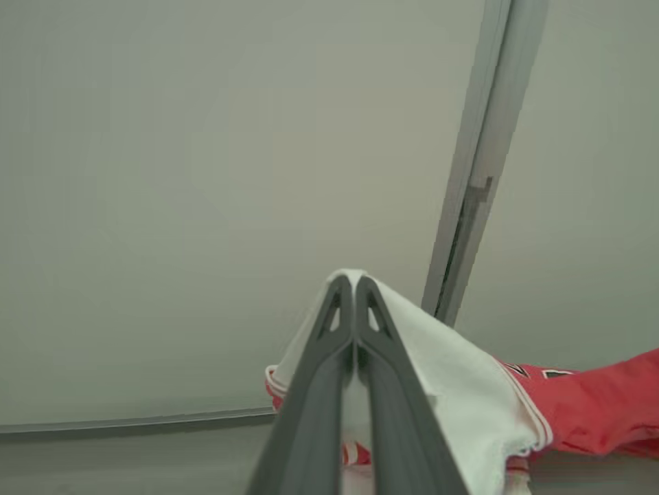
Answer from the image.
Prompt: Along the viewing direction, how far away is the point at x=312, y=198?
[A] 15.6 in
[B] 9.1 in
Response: [A]

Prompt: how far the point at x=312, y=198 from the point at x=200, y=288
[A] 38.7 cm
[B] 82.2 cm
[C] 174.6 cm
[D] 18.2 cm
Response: [D]

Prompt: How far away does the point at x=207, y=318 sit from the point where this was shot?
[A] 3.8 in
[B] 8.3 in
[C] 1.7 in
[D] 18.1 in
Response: [D]

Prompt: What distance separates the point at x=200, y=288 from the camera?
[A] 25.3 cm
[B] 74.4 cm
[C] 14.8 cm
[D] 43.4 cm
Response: [D]

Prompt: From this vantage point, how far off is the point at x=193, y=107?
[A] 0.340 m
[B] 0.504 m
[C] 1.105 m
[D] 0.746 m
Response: [A]

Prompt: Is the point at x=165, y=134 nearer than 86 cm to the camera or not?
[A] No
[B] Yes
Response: [B]

